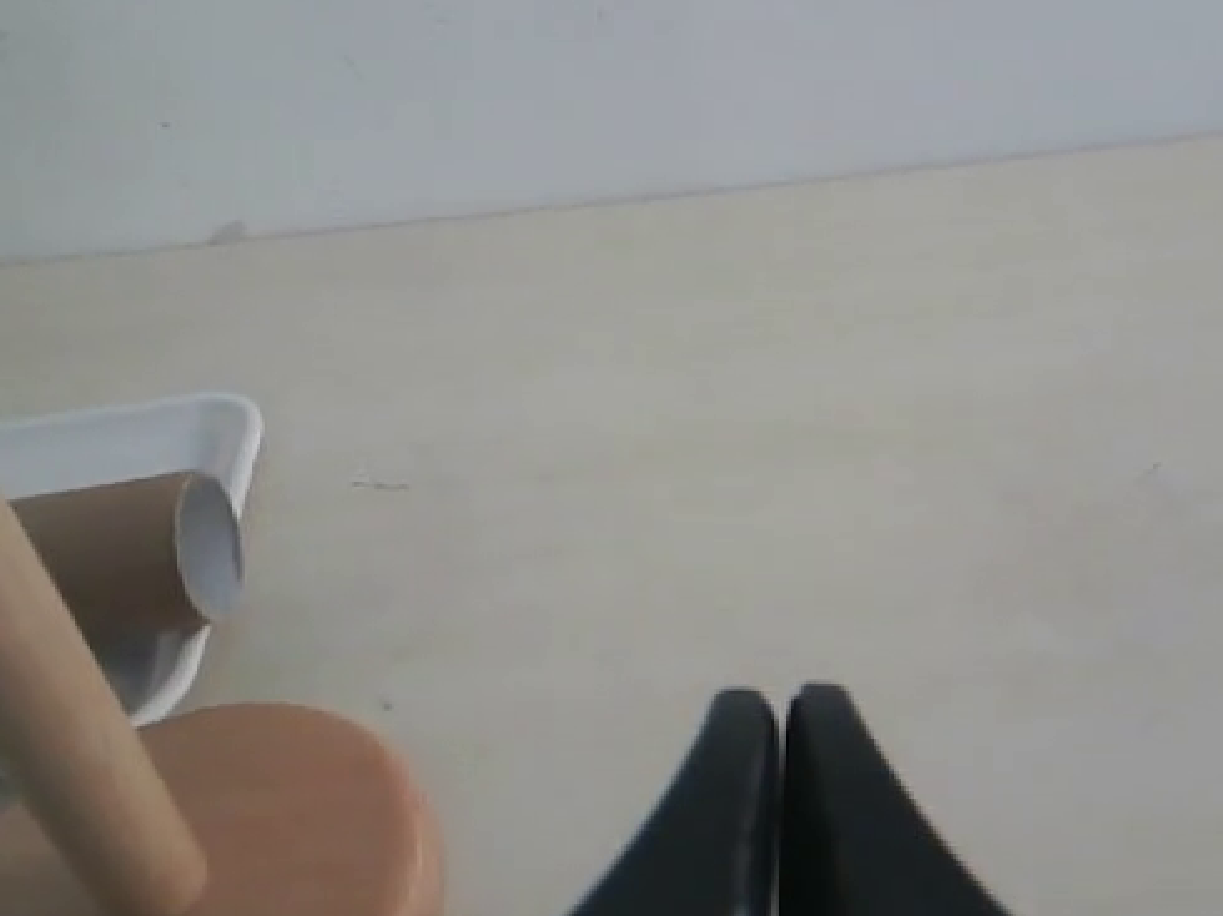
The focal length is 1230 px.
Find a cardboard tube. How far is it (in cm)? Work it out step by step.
Pixel: (141, 555)
Edge pixels: (120, 482), (145, 629)
Apparent span = sqrt((145 - 120)^2 + (629 - 482)^2) = 149 px
True span ≈ 4.5 cm
Depth = focal length * true span / apparent span = 1230 * 4.5 / 149 = 37.1 cm
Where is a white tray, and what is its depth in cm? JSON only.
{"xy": [63, 450], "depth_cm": 49.8}
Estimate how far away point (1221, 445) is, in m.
0.448
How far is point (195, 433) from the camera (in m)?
0.500
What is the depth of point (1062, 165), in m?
0.657
